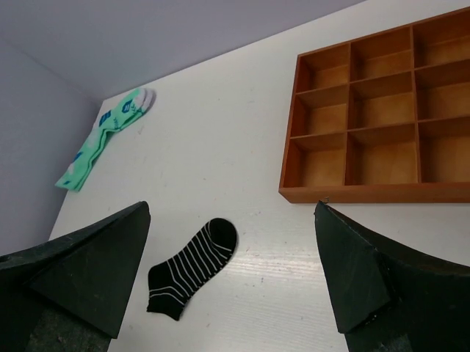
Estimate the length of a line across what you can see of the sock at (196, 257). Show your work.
Actual size ≈ 20.3 cm
Opposite edges: (150, 311), (227, 221)
Size in pixels = √((227 - 150)² + (311 - 221)²) = 118 px
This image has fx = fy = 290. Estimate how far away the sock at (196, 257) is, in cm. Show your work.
Distance from the camera = focal length · actual size / size in pixels = 290 · 20.3 / 118 = 49.9 cm
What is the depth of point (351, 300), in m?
0.10
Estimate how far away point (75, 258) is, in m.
0.09
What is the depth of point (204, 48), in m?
0.72
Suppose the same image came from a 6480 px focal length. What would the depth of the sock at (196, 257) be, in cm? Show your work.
Distance from the camera = focal length · actual size / size in pixels = 6480 · 20.3 / 118 = 1114.8 cm
